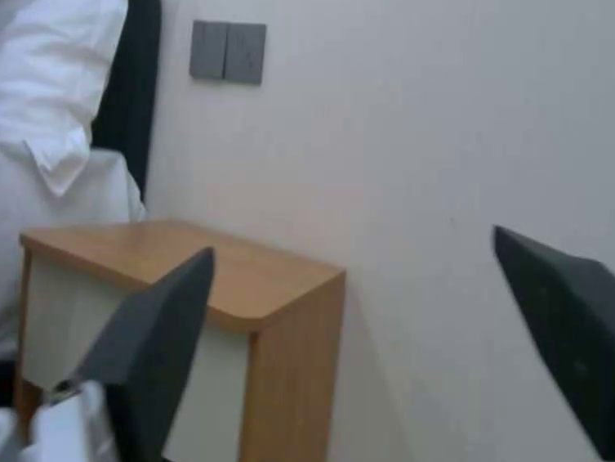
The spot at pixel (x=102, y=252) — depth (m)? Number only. 0.548
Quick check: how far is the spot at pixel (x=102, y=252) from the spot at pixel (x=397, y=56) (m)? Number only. 0.523
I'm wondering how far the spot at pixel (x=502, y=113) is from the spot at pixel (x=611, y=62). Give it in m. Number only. 0.161
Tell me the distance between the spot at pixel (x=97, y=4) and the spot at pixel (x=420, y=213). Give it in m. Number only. 0.670
